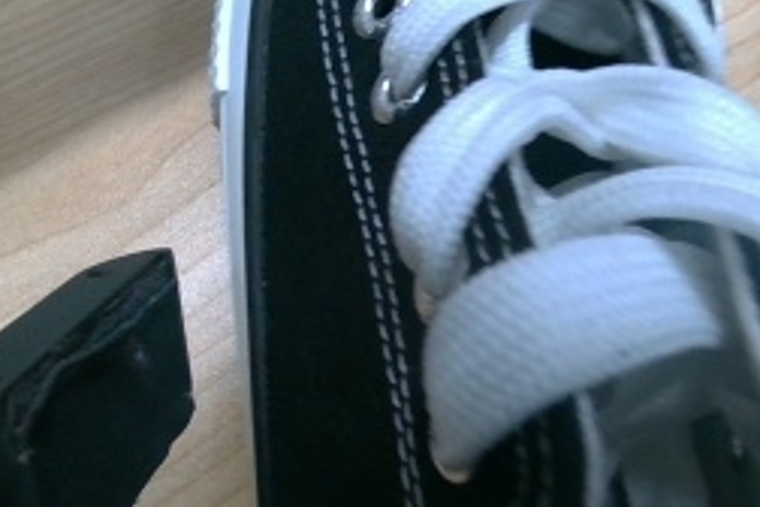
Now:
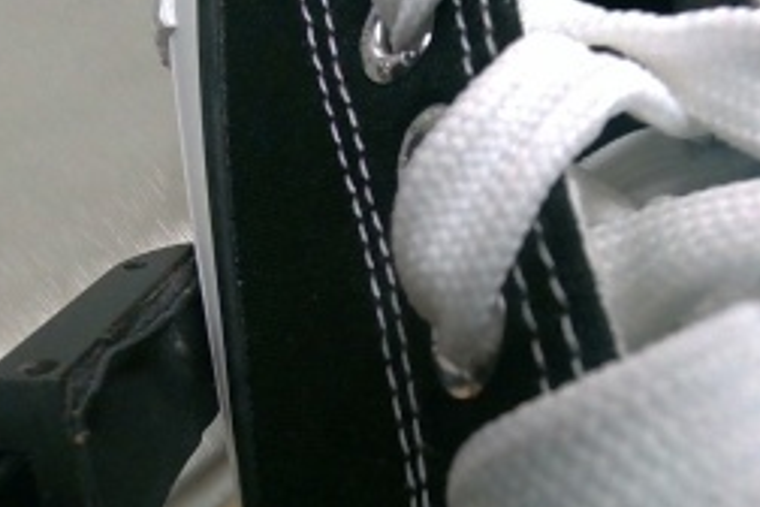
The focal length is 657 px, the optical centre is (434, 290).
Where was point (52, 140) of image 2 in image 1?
out of view
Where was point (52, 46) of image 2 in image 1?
out of view
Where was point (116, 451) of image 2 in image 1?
on the gripper
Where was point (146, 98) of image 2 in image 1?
out of view
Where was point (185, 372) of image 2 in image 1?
on the gripper
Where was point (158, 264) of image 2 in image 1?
on the gripper
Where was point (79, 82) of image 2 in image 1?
out of view
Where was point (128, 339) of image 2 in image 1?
on the gripper
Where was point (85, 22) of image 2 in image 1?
out of view
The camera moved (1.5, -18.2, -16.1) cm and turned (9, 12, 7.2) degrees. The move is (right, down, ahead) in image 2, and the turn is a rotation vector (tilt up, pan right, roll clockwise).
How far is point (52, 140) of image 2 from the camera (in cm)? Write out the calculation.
In image 1: out of view, so can't triangulate
Depth by eye ≈ 34.3 cm
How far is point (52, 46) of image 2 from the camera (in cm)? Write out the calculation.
In image 1: out of view, so can't triangulate
Depth by eye ≈ 35.9 cm
